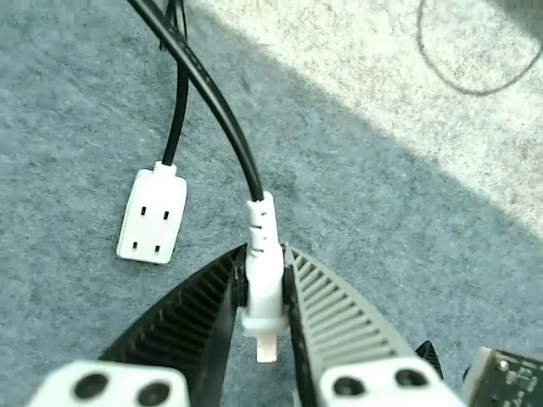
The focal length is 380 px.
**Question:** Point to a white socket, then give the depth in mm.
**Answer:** (153, 214), 207 millimetres

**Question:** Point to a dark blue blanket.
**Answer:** Not in view.

